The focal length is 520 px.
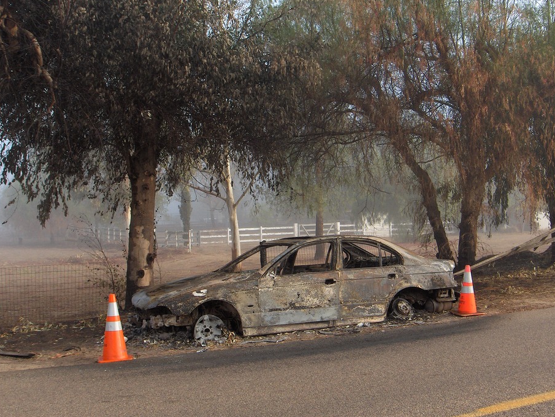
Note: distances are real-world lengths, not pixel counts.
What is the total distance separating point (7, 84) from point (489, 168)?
926cm

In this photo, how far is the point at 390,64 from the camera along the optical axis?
10.8 m

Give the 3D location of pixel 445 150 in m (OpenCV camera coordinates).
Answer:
(3.54, -1.23, 11.01)

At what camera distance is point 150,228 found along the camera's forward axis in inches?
402

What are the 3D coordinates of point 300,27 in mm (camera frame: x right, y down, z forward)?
(486, -3871, 11211)

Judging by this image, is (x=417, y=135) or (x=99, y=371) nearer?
(x=99, y=371)

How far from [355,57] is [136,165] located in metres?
4.91

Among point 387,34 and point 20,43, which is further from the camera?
point 387,34

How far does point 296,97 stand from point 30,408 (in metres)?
7.04

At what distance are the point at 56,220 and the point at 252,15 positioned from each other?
2066 inches

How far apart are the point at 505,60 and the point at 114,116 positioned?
7.69 metres

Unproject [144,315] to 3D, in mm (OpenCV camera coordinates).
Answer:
(-1881, 1517, 7345)

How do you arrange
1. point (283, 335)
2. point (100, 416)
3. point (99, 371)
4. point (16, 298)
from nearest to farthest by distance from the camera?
1. point (100, 416)
2. point (99, 371)
3. point (283, 335)
4. point (16, 298)

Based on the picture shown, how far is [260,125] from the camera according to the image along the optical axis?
9787 millimetres

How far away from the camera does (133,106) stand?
880 cm

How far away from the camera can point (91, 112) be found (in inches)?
351

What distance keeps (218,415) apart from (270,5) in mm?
9415

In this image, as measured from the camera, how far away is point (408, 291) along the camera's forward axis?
27.8 feet

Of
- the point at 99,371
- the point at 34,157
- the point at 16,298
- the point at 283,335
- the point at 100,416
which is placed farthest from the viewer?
the point at 16,298

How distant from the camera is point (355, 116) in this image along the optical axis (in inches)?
464

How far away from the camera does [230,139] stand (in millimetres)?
10010

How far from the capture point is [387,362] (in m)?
5.82

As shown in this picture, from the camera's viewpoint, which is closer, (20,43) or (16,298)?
(20,43)
